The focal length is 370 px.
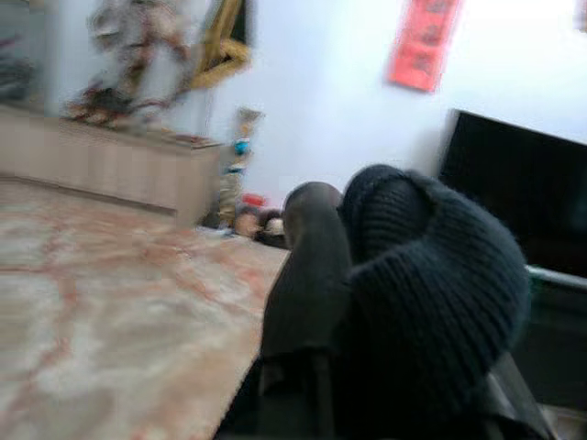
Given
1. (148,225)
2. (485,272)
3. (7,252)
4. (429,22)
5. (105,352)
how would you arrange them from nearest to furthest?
(485,272) < (105,352) < (7,252) < (148,225) < (429,22)

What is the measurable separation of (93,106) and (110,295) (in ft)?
2.385

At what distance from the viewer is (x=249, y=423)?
65mm

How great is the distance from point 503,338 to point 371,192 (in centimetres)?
3.7

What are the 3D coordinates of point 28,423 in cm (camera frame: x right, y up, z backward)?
(-19.4, -15.0, -27.2)

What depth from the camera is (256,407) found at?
0.231 feet

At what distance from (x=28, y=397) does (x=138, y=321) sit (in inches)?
5.72

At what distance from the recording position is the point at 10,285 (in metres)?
0.438

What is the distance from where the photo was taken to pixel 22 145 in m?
0.926

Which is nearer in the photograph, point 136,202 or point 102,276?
point 102,276

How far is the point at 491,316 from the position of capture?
68 millimetres

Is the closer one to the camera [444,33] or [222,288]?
[222,288]

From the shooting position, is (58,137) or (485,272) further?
(58,137)

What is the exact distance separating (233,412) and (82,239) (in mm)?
657

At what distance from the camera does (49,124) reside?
917 mm

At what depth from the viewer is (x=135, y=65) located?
3.881ft

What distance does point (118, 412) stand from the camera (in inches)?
11.76

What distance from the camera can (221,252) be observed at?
74.7 cm

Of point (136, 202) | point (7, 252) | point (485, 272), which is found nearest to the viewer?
point (485, 272)

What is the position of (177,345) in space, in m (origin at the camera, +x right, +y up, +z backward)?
(-0.129, -0.140, -0.407)

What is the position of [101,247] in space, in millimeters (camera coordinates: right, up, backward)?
(-321, -50, -615)

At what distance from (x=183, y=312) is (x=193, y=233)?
1.168 feet

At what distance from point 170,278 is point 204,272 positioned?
0.065 m
